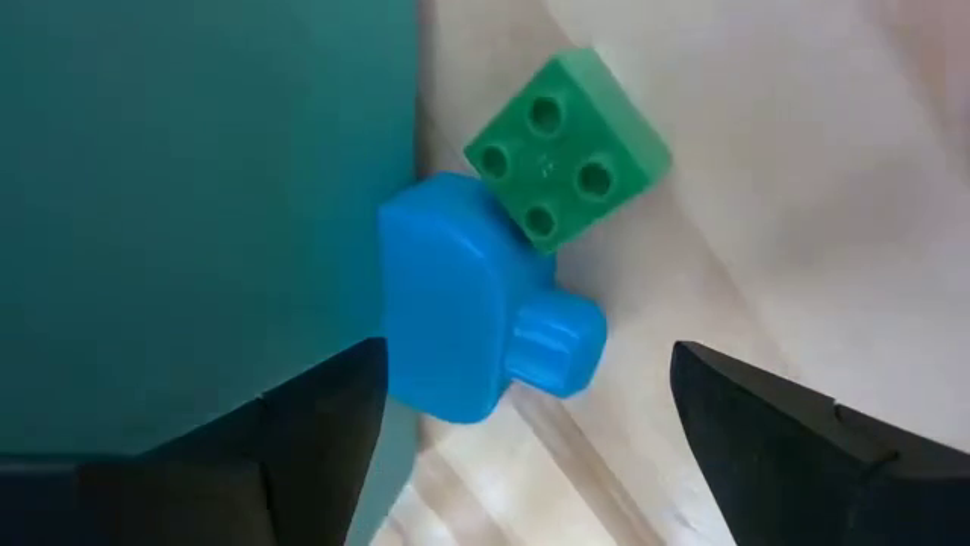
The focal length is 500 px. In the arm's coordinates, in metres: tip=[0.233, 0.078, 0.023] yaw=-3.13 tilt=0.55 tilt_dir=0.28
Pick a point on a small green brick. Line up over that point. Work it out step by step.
Small green brick: at (567, 153)
Where the gripper would land: (556, 330)
Gap right in the image ≈ -0.003 m
Gap up in the image ≈ 0.042 m
Image right, in the arm's axes = (cos(yaw), sin(yaw)) = (cos(-3.13), sin(-3.13)) = (-1.000, -0.012)
Image up, in the arm's axes = (-sin(yaw), cos(yaw)) = (0.012, -1.000)
Move = gap right * image right + gap up * image up = -0.003 * (-1.000, -0.012) + 0.042 * (0.012, -1.000) = (0.004, -0.042) m
Goal = tip + move = (0.233, 0.078) + (0.004, -0.042) = (0.237, 0.036) m
Length of the move = sqrt(0.004^2 + (-0.042)^2) = 0.042 m
Lined up before the move (within 0.02 m)? 0.042 >= 0.02, so no
